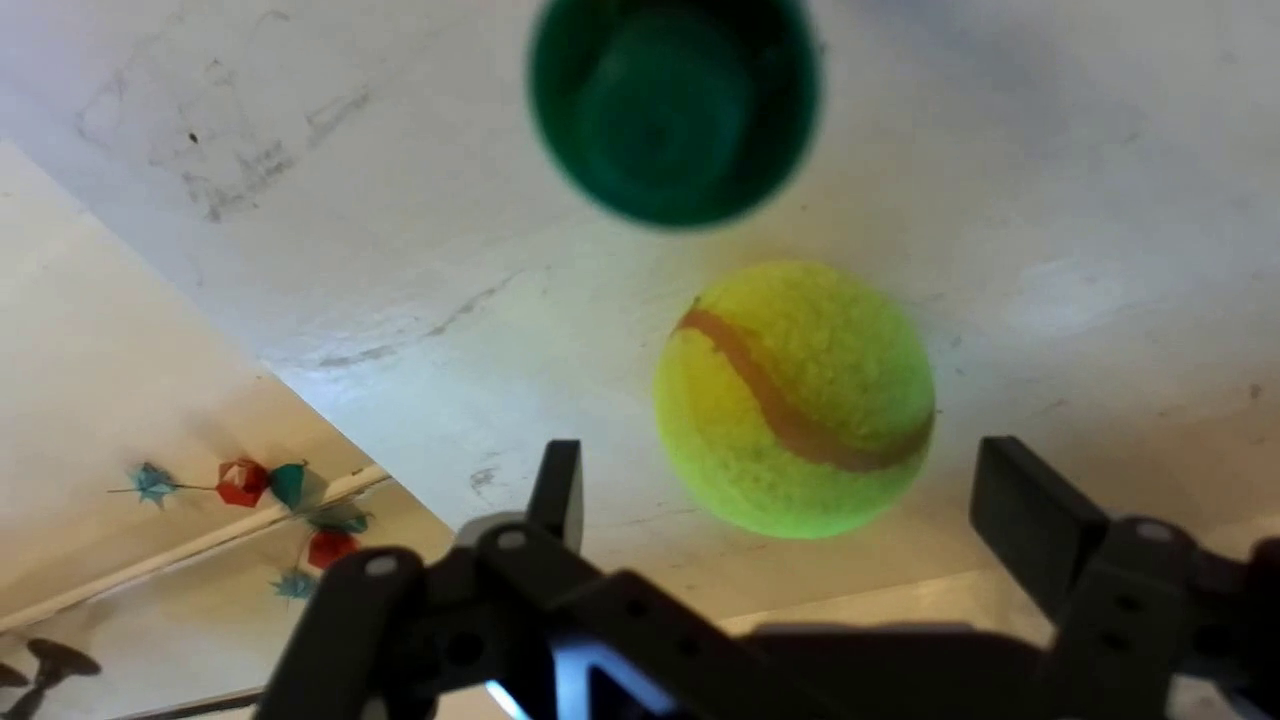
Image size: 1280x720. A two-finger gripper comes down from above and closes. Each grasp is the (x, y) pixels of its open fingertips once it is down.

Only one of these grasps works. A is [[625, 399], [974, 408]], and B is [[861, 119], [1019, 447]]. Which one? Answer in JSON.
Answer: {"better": "A", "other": "slips"}

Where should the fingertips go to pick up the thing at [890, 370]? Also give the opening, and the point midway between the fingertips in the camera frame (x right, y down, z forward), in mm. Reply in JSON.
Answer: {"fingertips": [[614, 367], [988, 374]], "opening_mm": 82, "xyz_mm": [33, 1, 164]}

